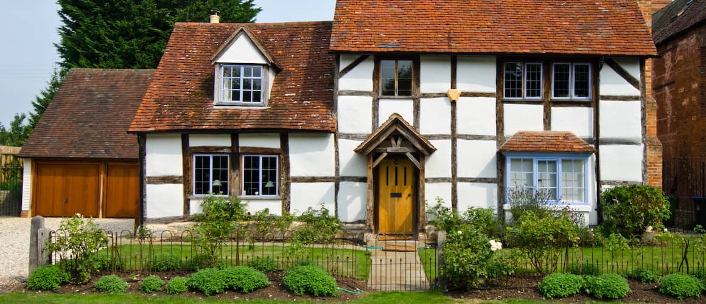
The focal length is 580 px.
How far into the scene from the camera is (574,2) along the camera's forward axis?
63.1ft

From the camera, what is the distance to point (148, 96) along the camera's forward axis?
18.3m

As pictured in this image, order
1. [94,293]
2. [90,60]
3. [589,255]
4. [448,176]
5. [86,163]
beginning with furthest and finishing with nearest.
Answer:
[90,60], [86,163], [448,176], [589,255], [94,293]

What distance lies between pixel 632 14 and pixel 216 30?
45.3 ft

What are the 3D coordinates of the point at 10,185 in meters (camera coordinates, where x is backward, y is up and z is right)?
(-26.19, -1.49, -15.45)

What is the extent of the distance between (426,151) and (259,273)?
7.10 metres

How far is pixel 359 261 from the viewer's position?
550 inches

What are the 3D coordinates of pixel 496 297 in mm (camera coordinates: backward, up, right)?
(-10812, -2711, 2666)

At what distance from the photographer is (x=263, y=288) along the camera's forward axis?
11180mm

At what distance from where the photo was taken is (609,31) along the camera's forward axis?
17.8 metres

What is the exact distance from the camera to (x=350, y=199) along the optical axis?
1722 cm

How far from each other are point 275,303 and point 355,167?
24.0ft

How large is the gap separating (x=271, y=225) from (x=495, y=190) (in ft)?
21.9

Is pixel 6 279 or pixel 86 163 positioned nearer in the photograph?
pixel 6 279

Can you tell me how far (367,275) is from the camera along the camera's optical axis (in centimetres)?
1241

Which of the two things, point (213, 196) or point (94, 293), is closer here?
point (94, 293)

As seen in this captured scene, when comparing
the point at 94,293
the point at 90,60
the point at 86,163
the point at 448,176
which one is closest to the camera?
the point at 94,293

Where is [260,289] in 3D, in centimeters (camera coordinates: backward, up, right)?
(-1116, -263, -177)

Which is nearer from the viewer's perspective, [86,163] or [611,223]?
[611,223]

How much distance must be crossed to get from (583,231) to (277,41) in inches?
456

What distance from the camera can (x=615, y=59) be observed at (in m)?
17.4

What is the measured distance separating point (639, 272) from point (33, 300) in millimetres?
11549

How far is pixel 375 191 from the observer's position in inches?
691
